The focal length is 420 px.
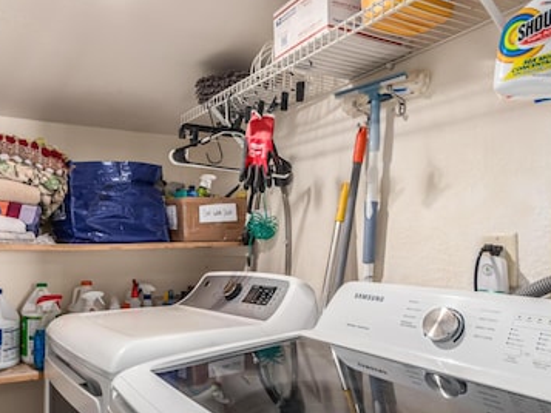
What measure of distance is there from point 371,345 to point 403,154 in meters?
0.64

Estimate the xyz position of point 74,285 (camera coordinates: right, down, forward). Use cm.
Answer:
(-107, 42, 204)

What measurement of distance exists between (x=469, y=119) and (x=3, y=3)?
53.9 inches

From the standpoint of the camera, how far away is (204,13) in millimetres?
1360

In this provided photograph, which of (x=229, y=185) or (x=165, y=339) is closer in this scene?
(x=165, y=339)

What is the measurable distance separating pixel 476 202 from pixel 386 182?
295 millimetres

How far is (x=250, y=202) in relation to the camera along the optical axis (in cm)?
195

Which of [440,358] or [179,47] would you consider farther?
[179,47]

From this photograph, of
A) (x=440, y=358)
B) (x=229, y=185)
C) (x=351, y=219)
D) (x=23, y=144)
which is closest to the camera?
(x=440, y=358)

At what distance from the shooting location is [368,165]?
1489 millimetres

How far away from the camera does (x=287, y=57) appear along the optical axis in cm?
130

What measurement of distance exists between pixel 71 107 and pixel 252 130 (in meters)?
0.97

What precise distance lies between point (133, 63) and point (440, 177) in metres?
1.15

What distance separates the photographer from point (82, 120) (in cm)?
214

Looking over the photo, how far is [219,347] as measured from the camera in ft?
3.64

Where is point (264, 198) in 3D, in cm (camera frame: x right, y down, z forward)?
(-7, -3, 199)

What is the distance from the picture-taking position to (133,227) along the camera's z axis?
6.19 ft

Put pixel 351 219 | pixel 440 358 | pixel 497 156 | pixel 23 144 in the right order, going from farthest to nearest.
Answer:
pixel 23 144
pixel 351 219
pixel 497 156
pixel 440 358

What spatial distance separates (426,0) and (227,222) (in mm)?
1219

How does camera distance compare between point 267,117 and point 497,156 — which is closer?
point 497,156

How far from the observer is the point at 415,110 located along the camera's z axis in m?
1.42

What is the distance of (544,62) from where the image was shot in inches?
36.5

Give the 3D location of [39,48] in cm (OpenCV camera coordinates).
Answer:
(-85, -56, 143)
